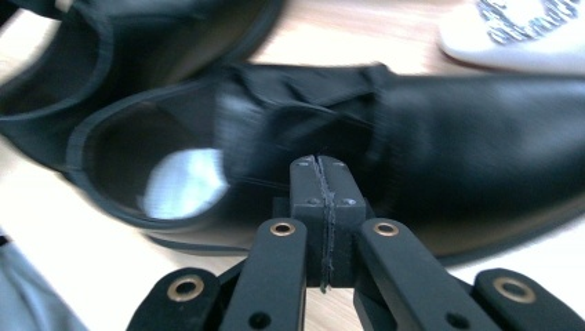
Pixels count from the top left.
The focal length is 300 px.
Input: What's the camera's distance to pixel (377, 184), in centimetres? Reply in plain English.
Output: The estimated depth of pixel (377, 184) from the camera is 11.4 cm.
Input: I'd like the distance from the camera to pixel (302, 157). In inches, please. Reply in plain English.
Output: The z-distance from the camera to pixel (302, 157) is 4.2 in.
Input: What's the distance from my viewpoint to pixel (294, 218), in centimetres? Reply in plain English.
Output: Pixel (294, 218) has a depth from the camera of 7.9 cm.
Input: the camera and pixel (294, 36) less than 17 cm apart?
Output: no
